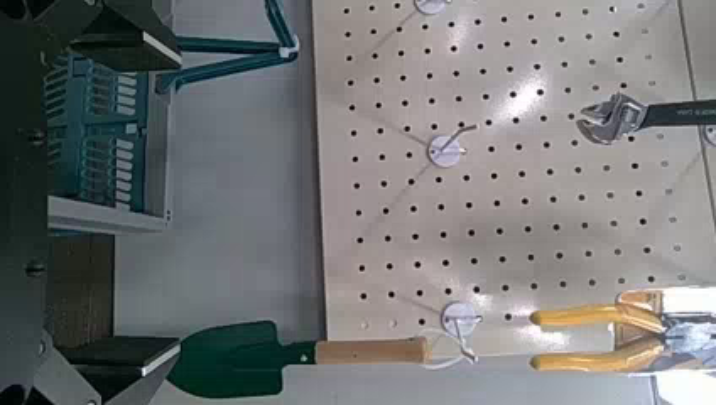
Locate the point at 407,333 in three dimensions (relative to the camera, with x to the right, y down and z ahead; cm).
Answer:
(4.9, 13.2, 37.3)

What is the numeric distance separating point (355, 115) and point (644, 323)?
1.033 feet

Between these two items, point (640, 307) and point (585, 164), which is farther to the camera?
point (585, 164)

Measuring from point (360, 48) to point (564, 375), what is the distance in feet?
1.361

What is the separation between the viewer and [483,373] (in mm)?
381

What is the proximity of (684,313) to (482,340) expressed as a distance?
0.163 m

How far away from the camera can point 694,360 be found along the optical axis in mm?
278

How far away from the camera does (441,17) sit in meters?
0.405

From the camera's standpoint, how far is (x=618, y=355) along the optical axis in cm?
27.6

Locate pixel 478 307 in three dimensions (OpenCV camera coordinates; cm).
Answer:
(12.1, 10.5, 37.0)

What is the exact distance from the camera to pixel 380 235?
1.260 ft

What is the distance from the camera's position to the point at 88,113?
31.0 cm

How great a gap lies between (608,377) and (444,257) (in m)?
0.210

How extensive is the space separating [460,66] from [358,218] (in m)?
0.200

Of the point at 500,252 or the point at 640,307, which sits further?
the point at 500,252

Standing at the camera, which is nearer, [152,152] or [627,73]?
[152,152]

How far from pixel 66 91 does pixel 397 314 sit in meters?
0.370

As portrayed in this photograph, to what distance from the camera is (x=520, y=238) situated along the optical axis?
37.4 centimetres

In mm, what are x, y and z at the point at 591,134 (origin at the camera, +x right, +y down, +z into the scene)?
(188, -58, 294)

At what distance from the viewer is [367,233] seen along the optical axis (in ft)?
1.264

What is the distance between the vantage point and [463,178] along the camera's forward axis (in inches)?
15.15
